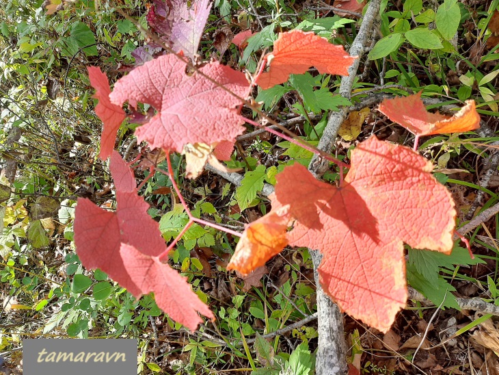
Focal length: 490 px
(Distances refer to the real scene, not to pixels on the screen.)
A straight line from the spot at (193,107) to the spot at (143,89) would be 44 mm long.
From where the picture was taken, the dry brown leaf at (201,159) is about 389 mm away.
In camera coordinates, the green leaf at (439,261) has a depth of 550 mm.
